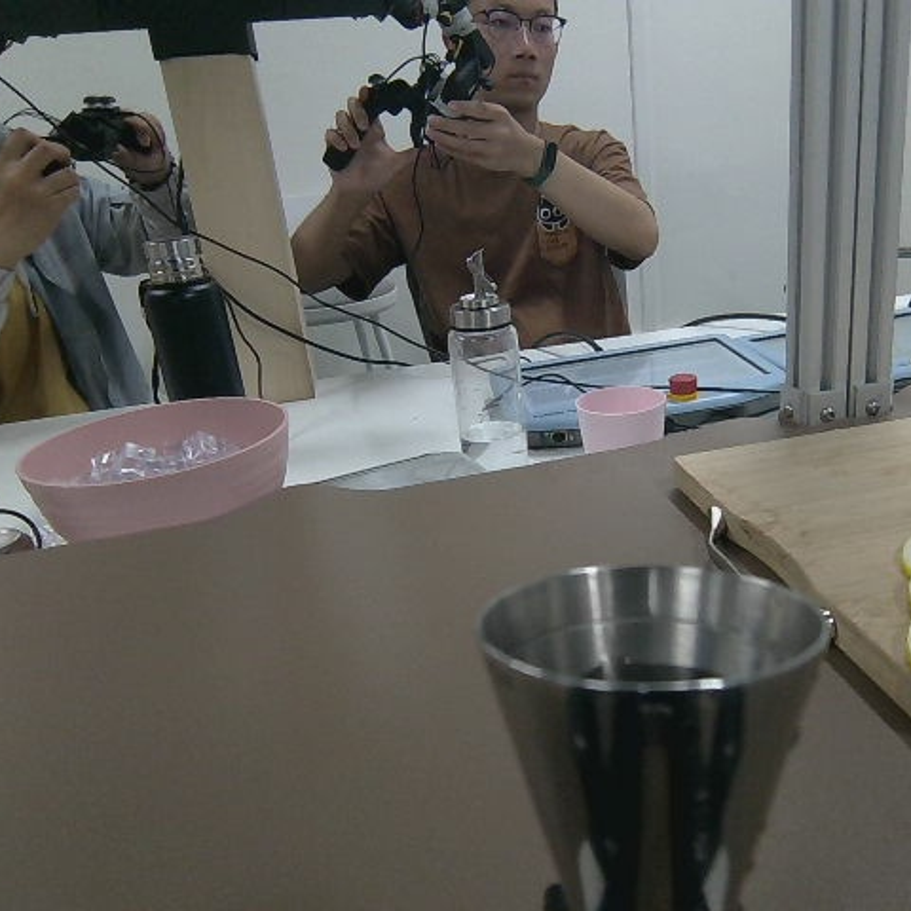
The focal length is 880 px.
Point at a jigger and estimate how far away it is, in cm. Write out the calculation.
Location: (653, 743)
Endpoints: (511, 738), (792, 738)
Size in the image = 792 - 511 = 281 px
True size: about 4.7 cm
Depth = focal length * true size / size in the image = 880 * 4.7 / 281 = 14.7 cm
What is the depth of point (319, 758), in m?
0.315
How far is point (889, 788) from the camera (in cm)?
28.0
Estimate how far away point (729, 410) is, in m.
0.894
